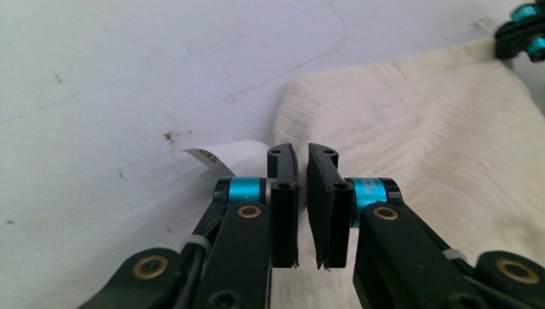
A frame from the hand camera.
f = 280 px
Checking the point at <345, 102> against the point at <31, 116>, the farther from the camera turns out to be the point at <345, 102>.
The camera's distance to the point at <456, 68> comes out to 23.4 centimeters.
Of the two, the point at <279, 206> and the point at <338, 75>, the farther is the point at <338, 75>.
